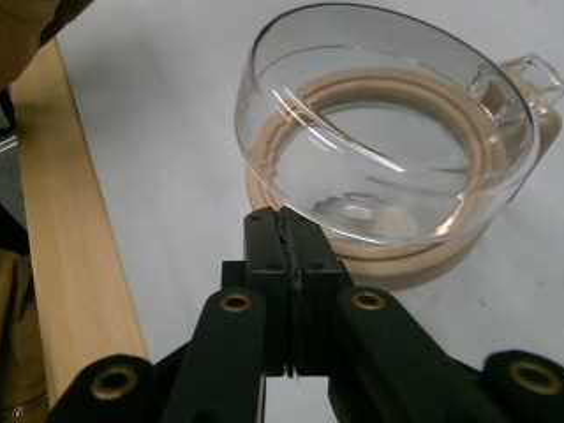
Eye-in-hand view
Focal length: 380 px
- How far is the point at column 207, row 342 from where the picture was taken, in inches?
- 2.3 inches.
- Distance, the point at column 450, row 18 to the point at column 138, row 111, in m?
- 0.228 meters.
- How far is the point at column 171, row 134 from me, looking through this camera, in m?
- 0.261 meters.
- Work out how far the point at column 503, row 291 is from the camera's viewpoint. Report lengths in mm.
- 190 millimeters.
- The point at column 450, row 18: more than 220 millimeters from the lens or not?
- Yep.
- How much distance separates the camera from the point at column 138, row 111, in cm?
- 27.4 centimeters.
